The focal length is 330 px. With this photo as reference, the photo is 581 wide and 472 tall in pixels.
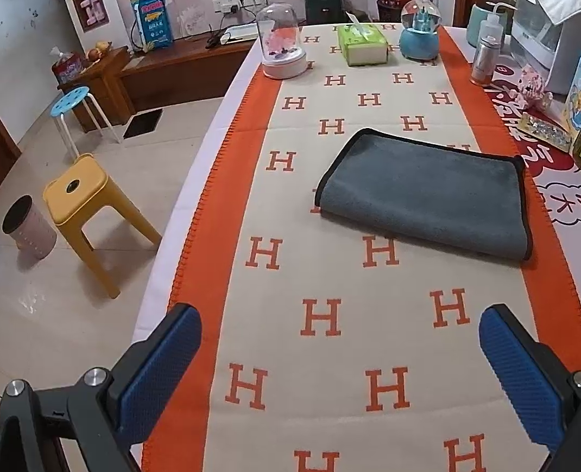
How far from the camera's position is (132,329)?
124.5 cm

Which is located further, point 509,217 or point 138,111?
point 138,111

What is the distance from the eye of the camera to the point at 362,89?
0.628 metres

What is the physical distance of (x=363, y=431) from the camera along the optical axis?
0.290 metres

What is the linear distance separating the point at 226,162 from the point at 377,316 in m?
0.356

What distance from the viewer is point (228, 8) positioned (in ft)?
6.206

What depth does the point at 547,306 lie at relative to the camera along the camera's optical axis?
31.5cm

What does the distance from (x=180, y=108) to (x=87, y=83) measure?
75.6 centimetres

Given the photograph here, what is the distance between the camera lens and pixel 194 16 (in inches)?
77.10

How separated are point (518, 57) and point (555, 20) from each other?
0.242 meters

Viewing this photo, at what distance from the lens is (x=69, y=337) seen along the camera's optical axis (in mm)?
1257

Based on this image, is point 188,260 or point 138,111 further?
point 138,111

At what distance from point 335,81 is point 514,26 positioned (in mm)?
521

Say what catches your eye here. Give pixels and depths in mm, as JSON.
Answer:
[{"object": "grey towel", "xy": [423, 192], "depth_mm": 431}, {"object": "pink dome ornament", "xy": [282, 43], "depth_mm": 662}]

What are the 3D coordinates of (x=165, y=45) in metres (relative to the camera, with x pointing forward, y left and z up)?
(2.056, 0.970, 1.361)

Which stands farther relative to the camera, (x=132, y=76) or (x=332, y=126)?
(x=132, y=76)

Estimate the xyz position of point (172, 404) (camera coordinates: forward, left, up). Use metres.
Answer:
(0.334, 0.141, -0.193)

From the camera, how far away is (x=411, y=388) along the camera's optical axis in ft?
1.002
